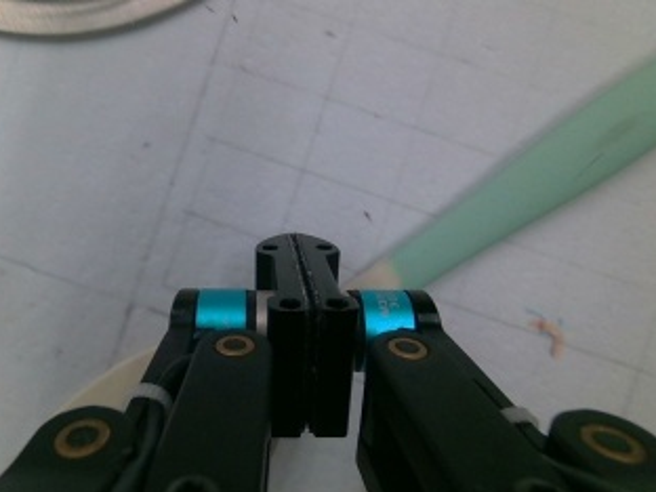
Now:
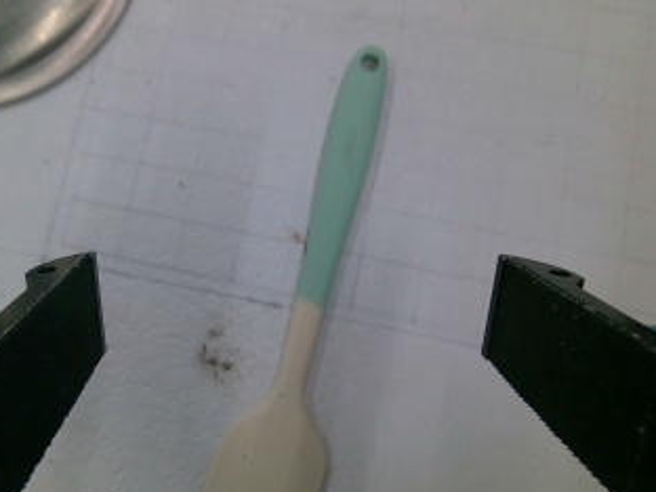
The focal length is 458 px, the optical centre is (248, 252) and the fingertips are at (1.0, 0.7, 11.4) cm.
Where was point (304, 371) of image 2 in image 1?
out of view
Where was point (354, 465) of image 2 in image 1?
out of view
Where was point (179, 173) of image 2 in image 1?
[366, 196]
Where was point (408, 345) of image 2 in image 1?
out of view
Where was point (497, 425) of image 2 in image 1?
out of view
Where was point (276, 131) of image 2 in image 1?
[531, 149]
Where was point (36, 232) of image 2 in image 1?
[122, 259]
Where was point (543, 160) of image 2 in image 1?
out of view
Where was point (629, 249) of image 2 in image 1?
out of view
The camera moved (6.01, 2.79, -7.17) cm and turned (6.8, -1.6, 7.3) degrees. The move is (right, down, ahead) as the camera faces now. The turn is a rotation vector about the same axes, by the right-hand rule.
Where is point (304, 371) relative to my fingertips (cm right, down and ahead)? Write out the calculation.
Same point in image 1: out of view, so can't triangulate
Depth by eye ≈ 17.5 cm
Right of the camera = (x − centre x) × depth / focal length = (304 − 248) × 17.5 / 458 = 2.1 cm
Down from the camera = (y − centre y) × depth / focal length = (371 − 252) × 17.5 / 458 = 4.5 cm
From the fingertips = (right, down, depth) − fingertips = (2.1, 4.5, 17.5) − (1.0, 0.7, 11.4) = (1.1, 3.8, 6.1) cm
Between the fingers? no
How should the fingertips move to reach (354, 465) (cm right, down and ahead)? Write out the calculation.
Same point in image 1: out of view, so can't triangulate
Depth by eye ≈ 17.0 cm
Right of the camera = (x − centre x) × depth / focal length = (354 − 248) × 17.0 / 458 = 3.9 cm
Down from the camera = (y − centre y) × depth / focal length = (465 − 252) × 17.0 / 458 = 7.9 cm
From the fingertips = (right, down, depth) − fingertips = (3.9, 7.9, 17.0) − (1.0, 0.7, 11.4) = (2.9, 7.2, 5.6) cm
Between the fingers? no
